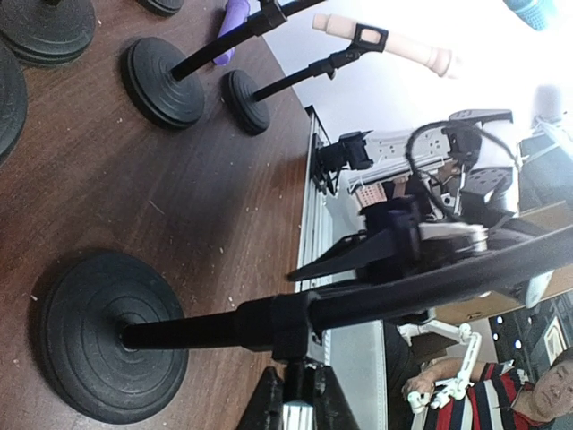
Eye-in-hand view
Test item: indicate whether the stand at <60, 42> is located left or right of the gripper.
Left.
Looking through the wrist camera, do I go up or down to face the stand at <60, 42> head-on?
Up.
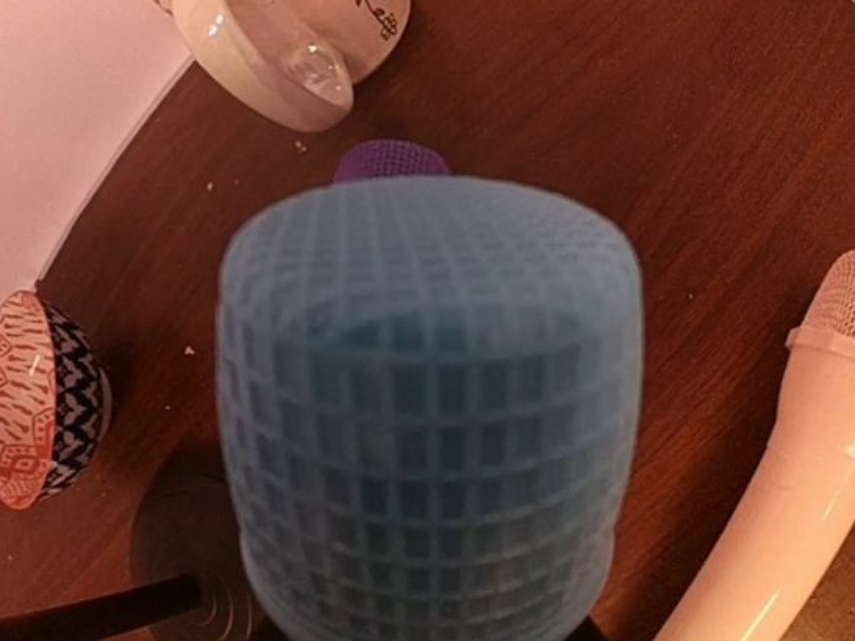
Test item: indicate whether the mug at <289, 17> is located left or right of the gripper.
Left.
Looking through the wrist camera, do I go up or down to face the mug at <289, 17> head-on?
Up.
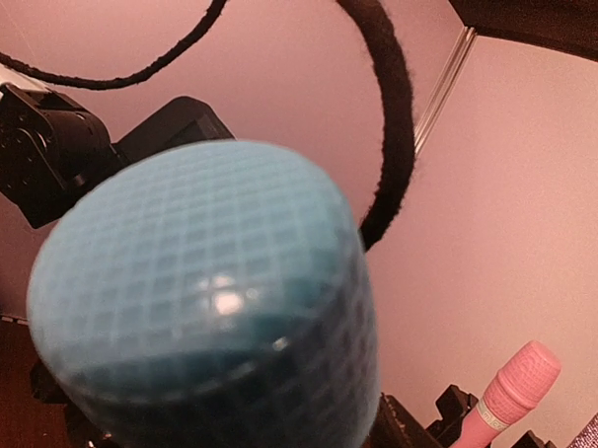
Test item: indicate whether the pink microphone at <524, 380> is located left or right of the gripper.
Right.
